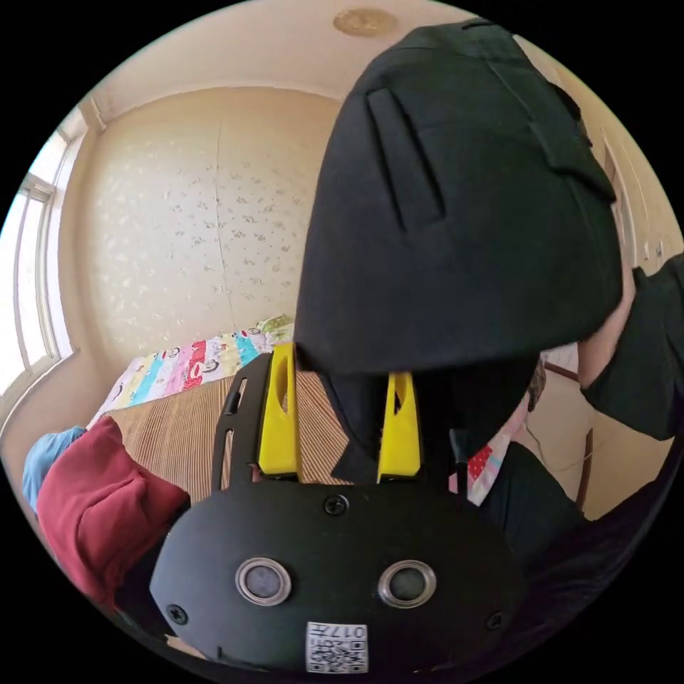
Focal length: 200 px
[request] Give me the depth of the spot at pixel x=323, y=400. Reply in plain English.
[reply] The camera depth at the spot at pixel x=323, y=400 is 889 mm.
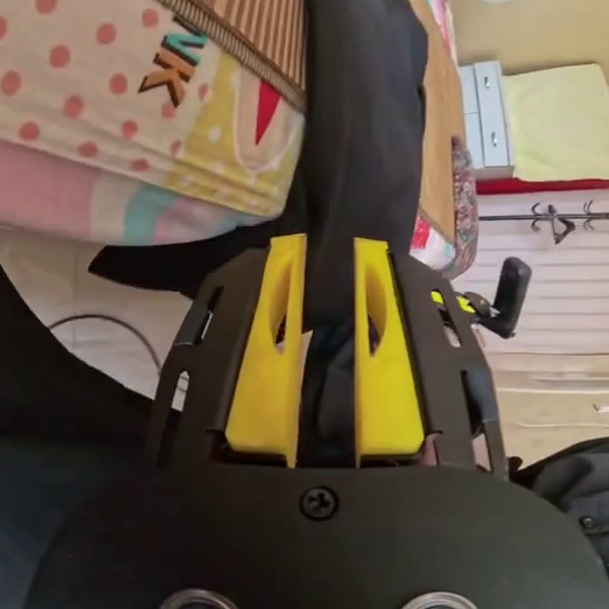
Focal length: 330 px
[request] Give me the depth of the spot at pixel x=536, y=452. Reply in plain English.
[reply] The camera depth at the spot at pixel x=536, y=452 is 1112 mm.
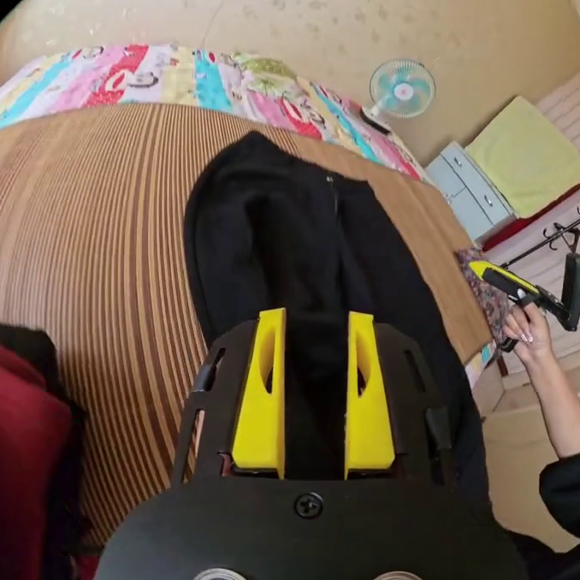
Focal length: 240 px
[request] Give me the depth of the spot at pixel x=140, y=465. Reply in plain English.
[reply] The camera depth at the spot at pixel x=140, y=465 is 207 mm.
